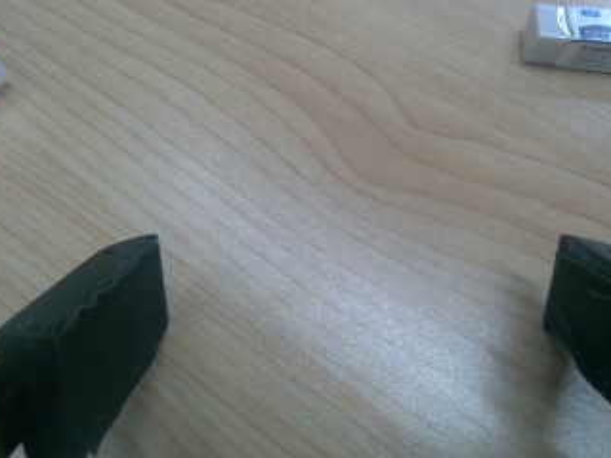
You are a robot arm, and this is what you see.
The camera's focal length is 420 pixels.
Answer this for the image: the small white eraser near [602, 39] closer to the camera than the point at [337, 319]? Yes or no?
No
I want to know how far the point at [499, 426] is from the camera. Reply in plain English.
It's roughly 9 centimetres from the lens.
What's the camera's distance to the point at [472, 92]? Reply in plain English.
I'd say 13 centimetres.
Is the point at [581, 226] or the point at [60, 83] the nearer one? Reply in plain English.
The point at [581, 226] is closer to the camera.
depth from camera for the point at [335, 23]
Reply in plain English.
Approximately 15 centimetres.
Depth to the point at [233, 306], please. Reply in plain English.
10 centimetres.
